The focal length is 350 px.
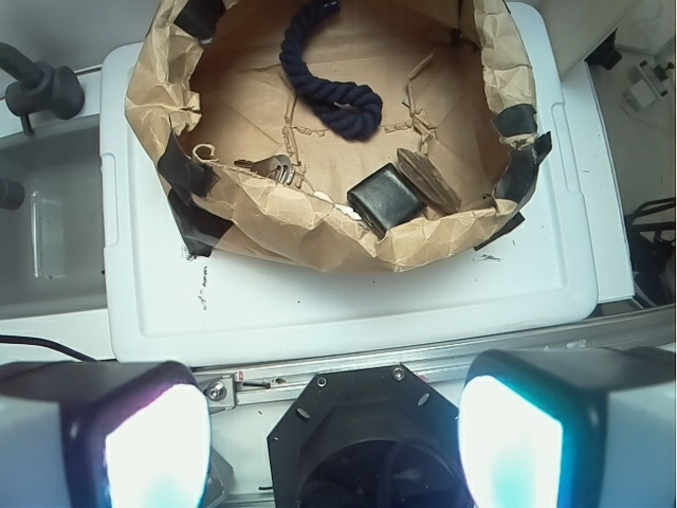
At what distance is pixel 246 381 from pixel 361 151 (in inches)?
8.69

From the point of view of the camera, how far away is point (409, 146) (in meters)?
0.308

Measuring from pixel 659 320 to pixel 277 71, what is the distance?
42.3 cm

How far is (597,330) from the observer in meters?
0.290

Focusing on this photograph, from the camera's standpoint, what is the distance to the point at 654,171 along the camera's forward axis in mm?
309

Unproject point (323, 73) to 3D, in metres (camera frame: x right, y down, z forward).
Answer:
(0.001, -0.171, 0.316)

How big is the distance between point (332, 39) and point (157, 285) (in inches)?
10.86

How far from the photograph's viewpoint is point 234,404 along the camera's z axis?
0.934ft

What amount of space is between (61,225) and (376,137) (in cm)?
30.5

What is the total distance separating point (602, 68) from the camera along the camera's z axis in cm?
31.8

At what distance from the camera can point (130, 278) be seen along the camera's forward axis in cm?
30.0

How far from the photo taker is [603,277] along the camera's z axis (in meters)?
0.298

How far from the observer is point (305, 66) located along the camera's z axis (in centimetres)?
30.7

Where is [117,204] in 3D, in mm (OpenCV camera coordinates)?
(-184, -49, 308)

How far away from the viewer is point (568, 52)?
12.03 inches

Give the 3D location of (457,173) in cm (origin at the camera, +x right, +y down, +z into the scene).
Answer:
(12.1, -7.6, 30.7)

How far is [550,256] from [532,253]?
17 millimetres

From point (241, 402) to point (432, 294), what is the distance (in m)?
0.184
